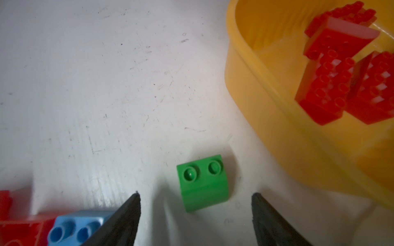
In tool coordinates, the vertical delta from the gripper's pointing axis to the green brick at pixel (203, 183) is 1.3 cm up.
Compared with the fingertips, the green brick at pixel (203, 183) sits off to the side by 0.6 cm to the right.
